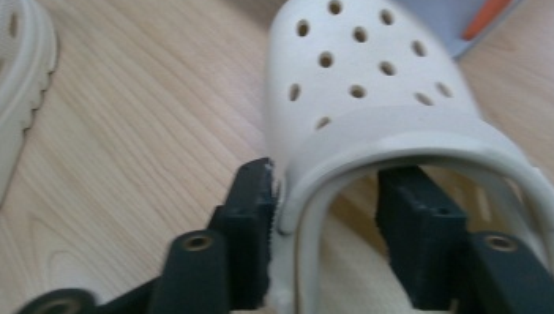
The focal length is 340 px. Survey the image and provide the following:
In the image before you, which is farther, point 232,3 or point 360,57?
point 232,3

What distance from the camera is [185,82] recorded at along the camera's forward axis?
23.6cm

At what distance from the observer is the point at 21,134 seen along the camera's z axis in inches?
9.13

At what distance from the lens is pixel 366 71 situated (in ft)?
0.43

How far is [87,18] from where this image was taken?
0.28 metres

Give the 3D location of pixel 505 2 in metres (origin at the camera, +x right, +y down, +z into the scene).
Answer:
(0.132, -0.089, 0.191)

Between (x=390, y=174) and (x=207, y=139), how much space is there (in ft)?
0.48

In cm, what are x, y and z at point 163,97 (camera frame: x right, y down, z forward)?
(-7.5, -4.0, 23.3)

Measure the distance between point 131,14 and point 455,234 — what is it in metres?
0.28

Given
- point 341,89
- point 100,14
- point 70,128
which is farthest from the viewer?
point 100,14

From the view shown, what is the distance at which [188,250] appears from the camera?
6.7cm

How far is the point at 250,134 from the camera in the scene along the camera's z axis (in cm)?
21.2

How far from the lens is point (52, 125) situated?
23.7cm

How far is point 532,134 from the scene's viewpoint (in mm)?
186

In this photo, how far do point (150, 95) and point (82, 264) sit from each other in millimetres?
112

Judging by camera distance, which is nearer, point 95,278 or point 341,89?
point 341,89

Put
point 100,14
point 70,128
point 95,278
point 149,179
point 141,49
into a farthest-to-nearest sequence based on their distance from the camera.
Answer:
point 100,14
point 141,49
point 70,128
point 149,179
point 95,278

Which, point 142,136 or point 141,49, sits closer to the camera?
point 142,136

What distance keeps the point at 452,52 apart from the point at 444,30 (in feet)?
0.06

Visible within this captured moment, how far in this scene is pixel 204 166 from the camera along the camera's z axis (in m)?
0.21

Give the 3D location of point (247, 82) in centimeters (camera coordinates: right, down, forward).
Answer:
(-1.9, -4.9, 22.9)

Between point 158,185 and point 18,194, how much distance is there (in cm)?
9.0

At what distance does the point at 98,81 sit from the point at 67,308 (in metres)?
0.22
